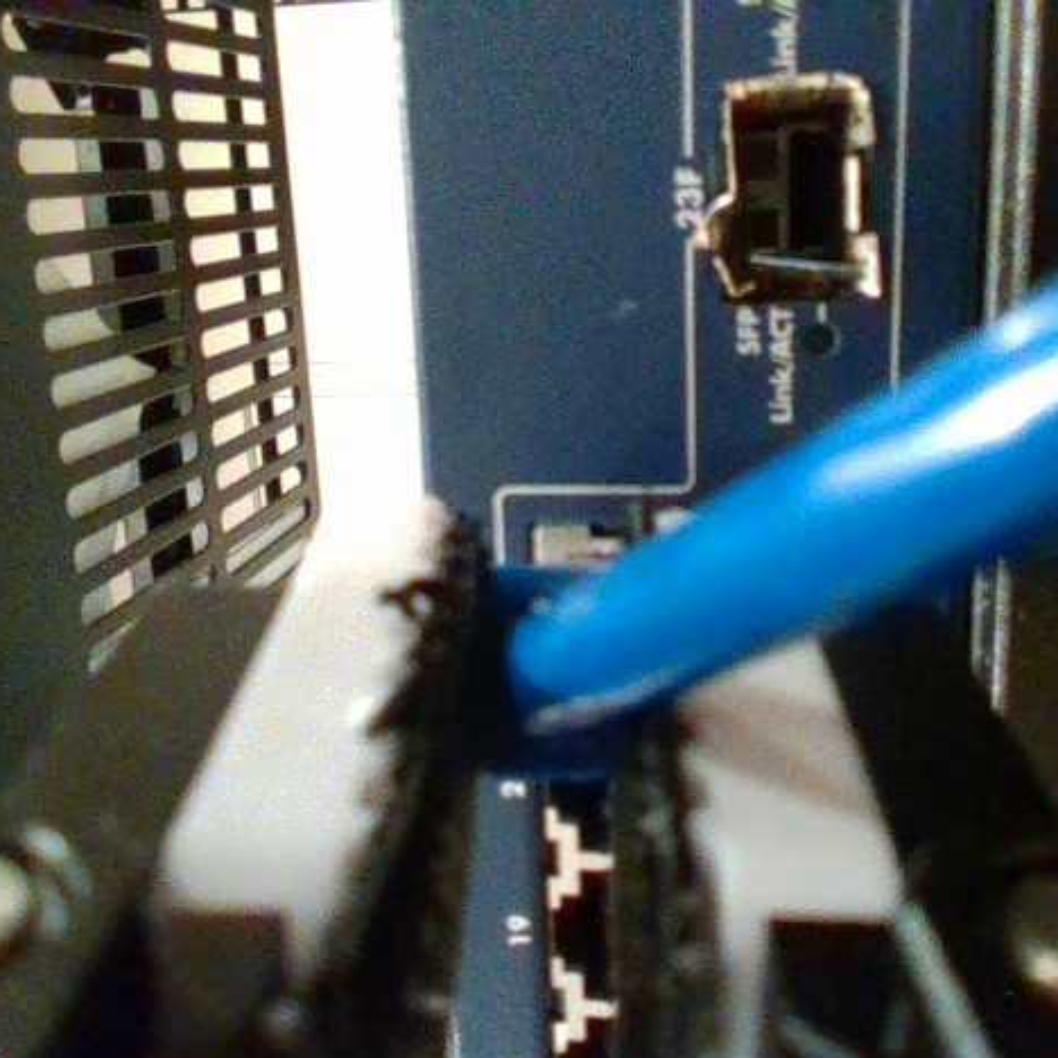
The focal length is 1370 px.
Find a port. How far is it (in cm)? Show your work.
Position in the image: (787, 238)
Endpoints: (782, 76), (792, 300)
Size in pixels = sqrt((792 - 782)**2 + (300 - 76)**2) = 224 px
Physical size ~ 1.6 cm
Distance from the camera = focal length * physical size / size in pixels = 1370 * 1.6 / 224 = 9.8 cm
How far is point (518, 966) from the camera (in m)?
0.122
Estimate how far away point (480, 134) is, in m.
0.104
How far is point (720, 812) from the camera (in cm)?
6.9
